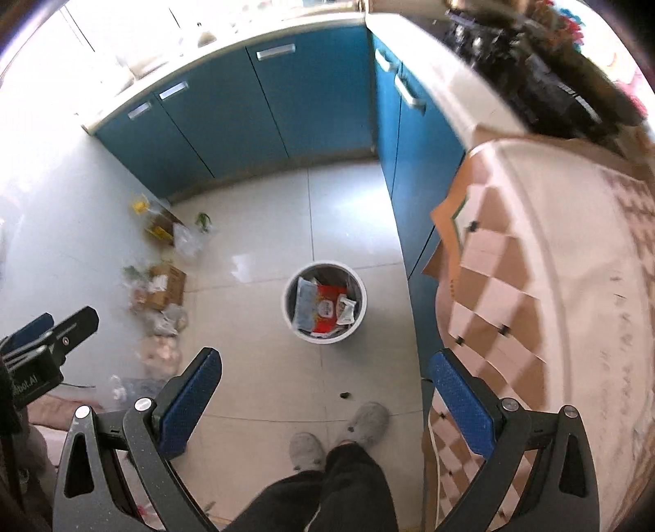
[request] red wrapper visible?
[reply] yes
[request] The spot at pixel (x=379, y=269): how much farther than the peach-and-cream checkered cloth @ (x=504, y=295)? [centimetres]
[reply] 77.4
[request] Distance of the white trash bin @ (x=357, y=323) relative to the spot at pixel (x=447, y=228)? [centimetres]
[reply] 42.1
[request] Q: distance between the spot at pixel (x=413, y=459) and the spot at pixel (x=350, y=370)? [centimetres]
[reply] 44.5
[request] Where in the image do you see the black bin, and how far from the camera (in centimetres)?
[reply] not found
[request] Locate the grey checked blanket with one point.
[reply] not in this picture
